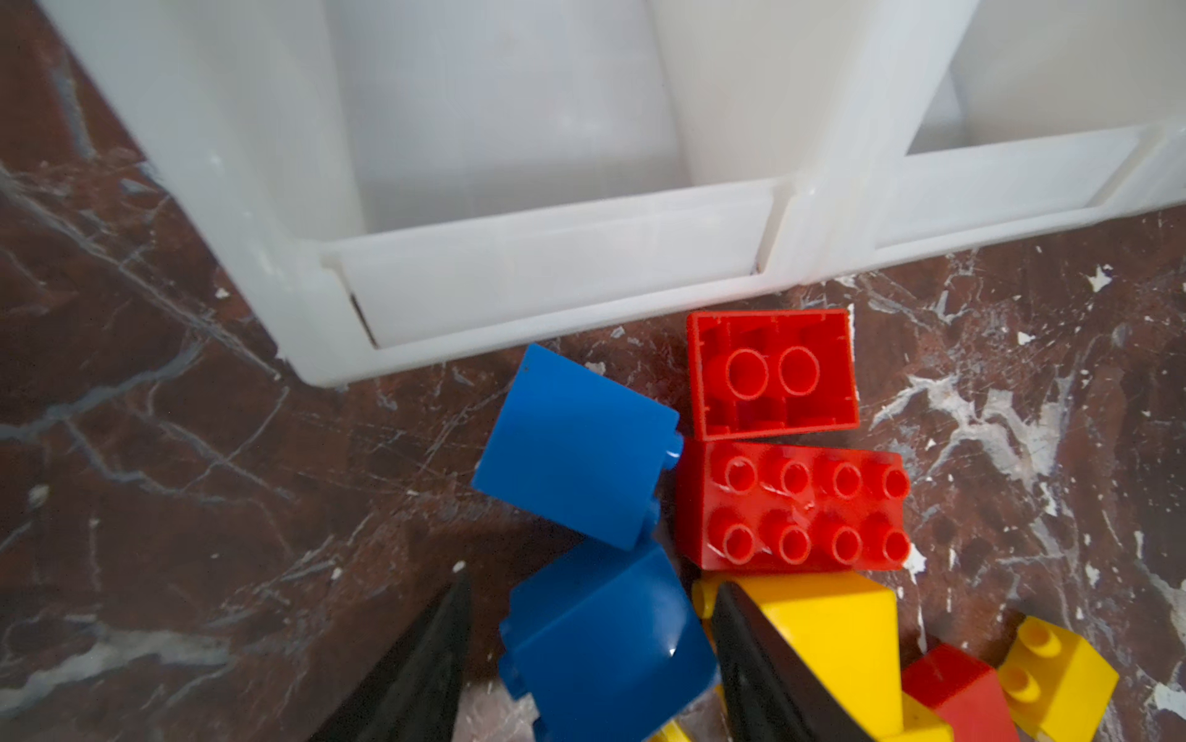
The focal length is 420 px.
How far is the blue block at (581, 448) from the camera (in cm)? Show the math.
True size ≈ 3.8 cm
Edges: (500, 414), (656, 480)
Apparent size = √((656 - 500)² + (480 - 414)²) = 169 px
Distance = focal length × true size / apparent size = 420 × 3.8 / 169 = 9.4 cm
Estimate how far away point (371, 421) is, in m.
0.114
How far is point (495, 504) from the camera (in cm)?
11.9
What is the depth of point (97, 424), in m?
0.102
